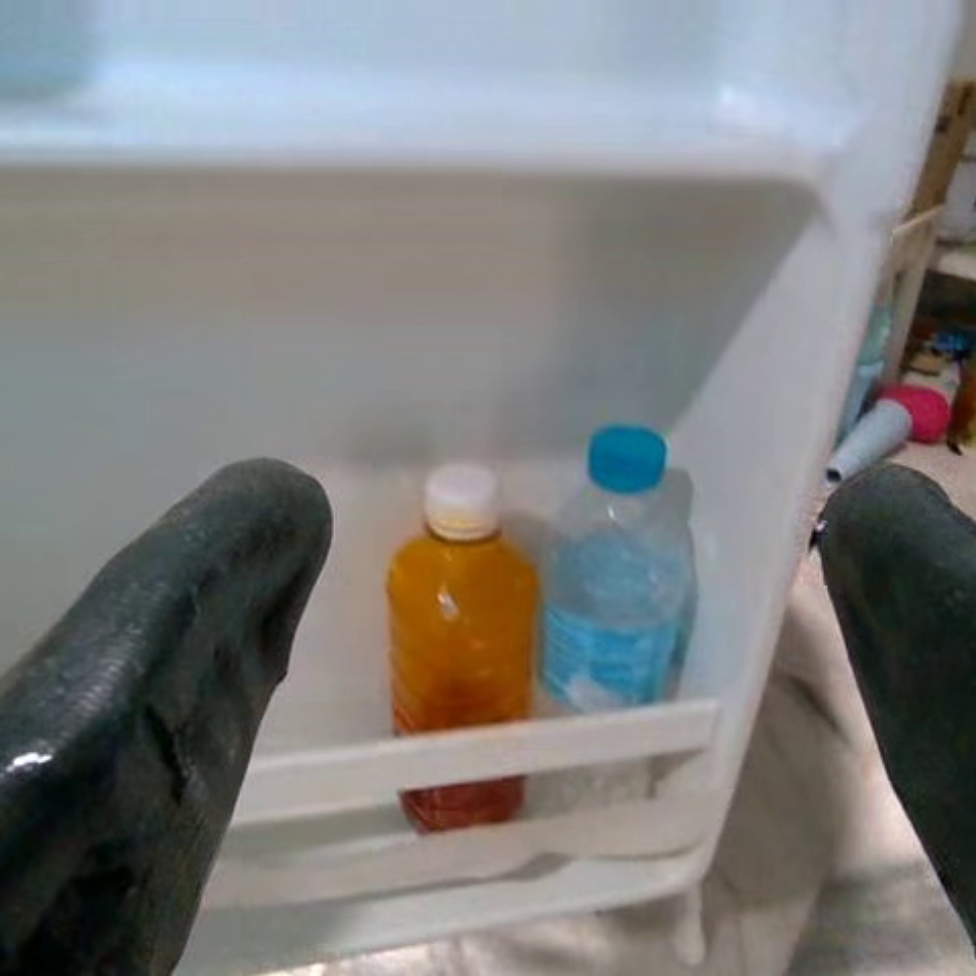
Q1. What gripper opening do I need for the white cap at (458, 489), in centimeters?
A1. 2.7 centimeters, roughly.

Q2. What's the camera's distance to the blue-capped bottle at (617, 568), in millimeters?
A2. Maybe 326 millimeters.

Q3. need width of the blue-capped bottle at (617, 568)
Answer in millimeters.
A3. I'd put it at 60 millimeters.

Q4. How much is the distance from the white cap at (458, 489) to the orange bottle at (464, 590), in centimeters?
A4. About 4.2 centimeters.

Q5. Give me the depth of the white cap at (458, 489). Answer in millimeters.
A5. Around 314 millimeters.

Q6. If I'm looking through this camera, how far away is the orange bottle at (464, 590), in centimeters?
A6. Estimated at 32.5 centimeters.

